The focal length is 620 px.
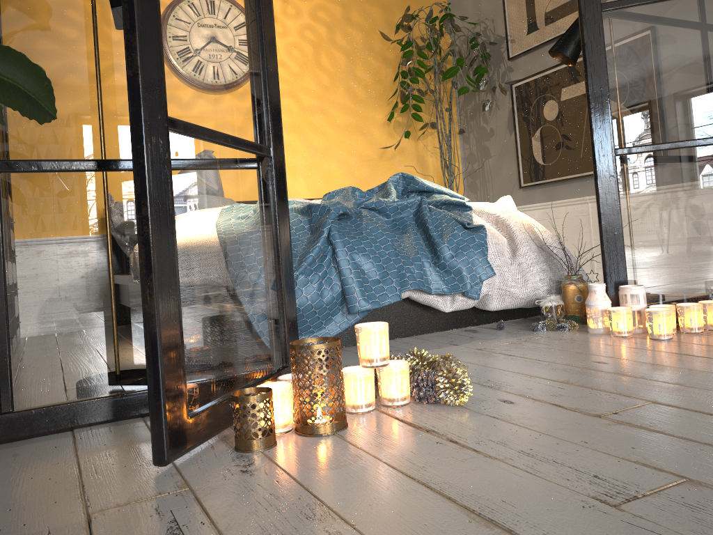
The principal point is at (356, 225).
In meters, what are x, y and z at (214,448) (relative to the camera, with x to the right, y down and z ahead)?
(-0.29, 0.45, 1.24)

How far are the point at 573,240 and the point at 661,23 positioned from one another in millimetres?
2210

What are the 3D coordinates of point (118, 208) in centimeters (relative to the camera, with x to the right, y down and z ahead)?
(-60, -4, 155)

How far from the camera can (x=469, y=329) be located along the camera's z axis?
2569 mm

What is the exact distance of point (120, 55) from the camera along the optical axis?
158cm

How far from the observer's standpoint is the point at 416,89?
4717 mm

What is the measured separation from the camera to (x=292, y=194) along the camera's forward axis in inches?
182

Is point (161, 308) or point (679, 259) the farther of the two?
point (679, 259)

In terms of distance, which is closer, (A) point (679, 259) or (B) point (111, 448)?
(B) point (111, 448)

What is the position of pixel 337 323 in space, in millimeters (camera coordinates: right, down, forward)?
(-70, 361, 2263)

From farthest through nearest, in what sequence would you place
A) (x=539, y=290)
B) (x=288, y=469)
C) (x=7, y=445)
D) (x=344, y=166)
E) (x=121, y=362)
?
1. (x=344, y=166)
2. (x=539, y=290)
3. (x=121, y=362)
4. (x=7, y=445)
5. (x=288, y=469)

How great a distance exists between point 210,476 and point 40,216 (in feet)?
2.58

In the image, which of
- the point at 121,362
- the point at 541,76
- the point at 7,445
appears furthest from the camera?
the point at 541,76

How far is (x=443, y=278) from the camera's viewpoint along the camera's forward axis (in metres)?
2.45

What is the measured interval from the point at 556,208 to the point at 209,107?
11.4ft

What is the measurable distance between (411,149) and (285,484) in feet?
14.0

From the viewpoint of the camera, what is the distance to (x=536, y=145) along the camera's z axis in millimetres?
4517

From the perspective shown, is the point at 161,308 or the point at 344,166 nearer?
the point at 161,308

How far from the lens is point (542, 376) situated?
5.36 ft

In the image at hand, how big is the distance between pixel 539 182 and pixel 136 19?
3.78m

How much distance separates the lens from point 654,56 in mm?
2284

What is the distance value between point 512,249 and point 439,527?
77.6 inches

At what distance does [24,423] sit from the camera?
142 centimetres
